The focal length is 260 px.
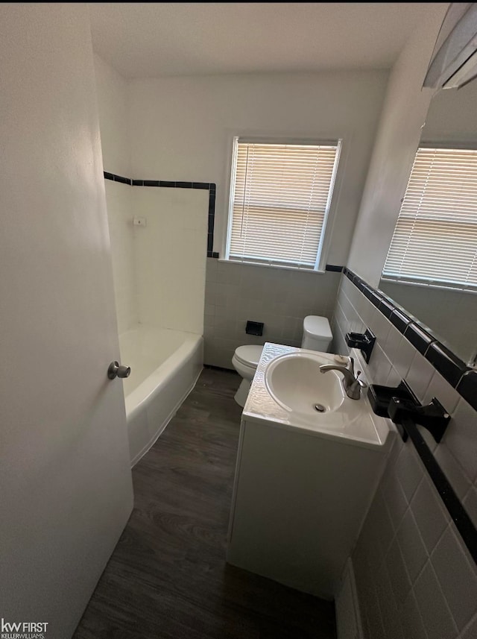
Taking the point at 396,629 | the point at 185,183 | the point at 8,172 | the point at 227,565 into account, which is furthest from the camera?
the point at 185,183

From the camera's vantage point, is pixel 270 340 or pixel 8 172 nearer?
pixel 8 172

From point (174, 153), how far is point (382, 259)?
69.9 inches

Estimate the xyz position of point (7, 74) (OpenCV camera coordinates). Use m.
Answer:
(-0.44, -0.47, 0.49)

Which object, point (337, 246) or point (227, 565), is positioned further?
point (337, 246)

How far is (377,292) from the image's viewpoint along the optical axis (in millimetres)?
1173

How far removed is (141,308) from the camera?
259 centimetres

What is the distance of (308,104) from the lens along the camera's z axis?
69.2 inches

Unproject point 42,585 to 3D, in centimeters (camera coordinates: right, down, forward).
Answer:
(-55, 75, 73)

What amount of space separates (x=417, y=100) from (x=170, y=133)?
5.43ft

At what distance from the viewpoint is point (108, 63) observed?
5.83 feet

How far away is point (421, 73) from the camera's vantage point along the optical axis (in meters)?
1.15

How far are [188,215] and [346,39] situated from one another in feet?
4.63

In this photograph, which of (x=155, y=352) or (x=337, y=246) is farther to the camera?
(x=155, y=352)

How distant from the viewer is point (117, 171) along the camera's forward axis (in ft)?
6.65

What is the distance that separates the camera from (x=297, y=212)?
205 centimetres

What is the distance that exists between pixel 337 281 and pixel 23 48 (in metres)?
2.01

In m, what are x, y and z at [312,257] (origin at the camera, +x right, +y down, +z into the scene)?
(0.61, -0.51, 2.14)

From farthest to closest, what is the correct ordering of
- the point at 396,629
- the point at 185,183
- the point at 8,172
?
the point at 185,183, the point at 396,629, the point at 8,172

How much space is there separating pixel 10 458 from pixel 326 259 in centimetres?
209

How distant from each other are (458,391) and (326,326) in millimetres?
1362

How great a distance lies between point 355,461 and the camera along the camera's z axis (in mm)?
839

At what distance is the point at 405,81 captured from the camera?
4.38ft
